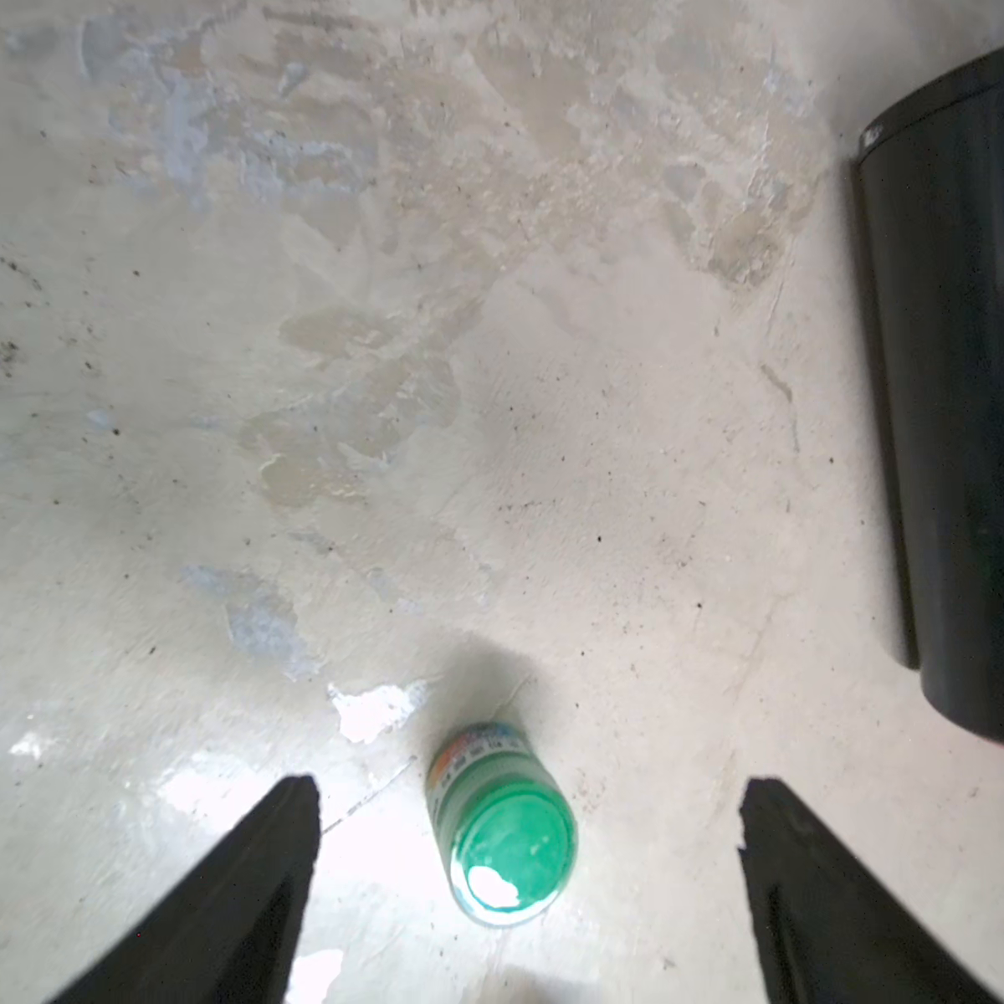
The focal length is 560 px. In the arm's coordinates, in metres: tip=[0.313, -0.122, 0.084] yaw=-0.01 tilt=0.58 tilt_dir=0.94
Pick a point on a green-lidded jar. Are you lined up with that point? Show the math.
Green-lidded jar: pixel (498, 806)
Where the gripper would land: (450, 676)
Offset right in the picture ~ 0.004 m
Offset up in the picture ~ -0.020 m
Picture right, in the arm's axes = (cos(yaw), sin(yaw)) = (cos(-0.01), sin(-0.01)) = (1.000, -0.010)
Picture up, in the arm's axes = (-sin(yaw), cos(yaw)) = (0.010, 1.000)
Move = offset right * picture right + offset up * picture up = 0.004 * (1.000, -0.010) + (-0.020) * (0.010, 1.000) = (0.004, -0.020) m
Goal = tip + move = (0.313, -0.122) + (0.004, -0.020) = (0.317, -0.142) m
Length of the move = sqrt(0.004**2 + (-0.020)**2) = 0.02040 m
Lined up (within 0.02 m)? 0.02040 >= 0.02, so no
